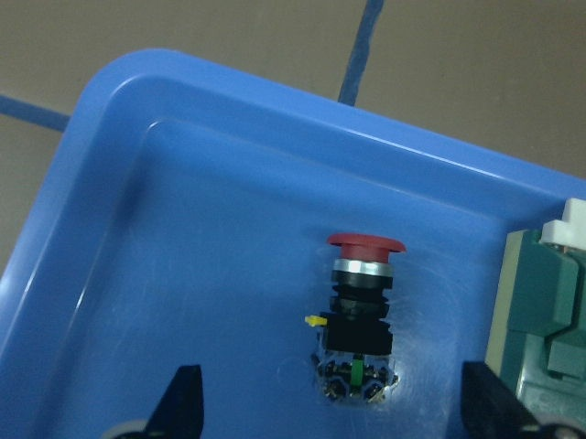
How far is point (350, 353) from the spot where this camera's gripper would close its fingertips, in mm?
33

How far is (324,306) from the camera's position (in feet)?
0.726

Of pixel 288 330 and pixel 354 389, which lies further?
pixel 288 330

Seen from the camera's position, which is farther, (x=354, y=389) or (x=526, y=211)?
(x=526, y=211)

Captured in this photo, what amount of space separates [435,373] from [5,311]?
0.665ft

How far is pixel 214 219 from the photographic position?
0.738 feet

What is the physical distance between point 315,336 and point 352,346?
33 mm

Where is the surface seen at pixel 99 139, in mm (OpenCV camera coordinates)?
(-94, -39, 203)

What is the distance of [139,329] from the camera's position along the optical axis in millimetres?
212

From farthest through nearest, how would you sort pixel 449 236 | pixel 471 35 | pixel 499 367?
1. pixel 471 35
2. pixel 449 236
3. pixel 499 367

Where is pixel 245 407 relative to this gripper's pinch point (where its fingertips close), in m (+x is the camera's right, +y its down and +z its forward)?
(-0.037, 0.034, 0.049)

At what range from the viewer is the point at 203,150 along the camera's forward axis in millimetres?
231

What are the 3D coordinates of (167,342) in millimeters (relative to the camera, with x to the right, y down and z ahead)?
(-64, 61, 212)

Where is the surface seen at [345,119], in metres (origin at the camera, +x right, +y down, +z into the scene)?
(0.025, -0.050, 0.210)

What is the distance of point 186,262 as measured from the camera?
0.220m

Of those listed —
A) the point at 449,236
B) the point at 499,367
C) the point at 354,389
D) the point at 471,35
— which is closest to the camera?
the point at 354,389

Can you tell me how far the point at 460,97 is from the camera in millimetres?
250

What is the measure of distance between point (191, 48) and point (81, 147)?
0.289ft

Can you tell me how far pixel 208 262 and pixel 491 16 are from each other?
8.93 inches

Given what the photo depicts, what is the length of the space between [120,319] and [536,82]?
0.893 feet

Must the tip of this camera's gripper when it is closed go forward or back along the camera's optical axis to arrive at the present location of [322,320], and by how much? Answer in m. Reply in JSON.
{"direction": "forward", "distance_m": 0.031}

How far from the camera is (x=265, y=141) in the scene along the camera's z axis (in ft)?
0.749

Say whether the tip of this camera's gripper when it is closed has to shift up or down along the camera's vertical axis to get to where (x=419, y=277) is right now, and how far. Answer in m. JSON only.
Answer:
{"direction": "up", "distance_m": 0.027}

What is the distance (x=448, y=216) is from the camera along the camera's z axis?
23.4 cm

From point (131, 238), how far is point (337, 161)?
115 mm

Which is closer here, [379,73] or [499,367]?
[499,367]

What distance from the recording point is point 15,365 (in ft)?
0.603
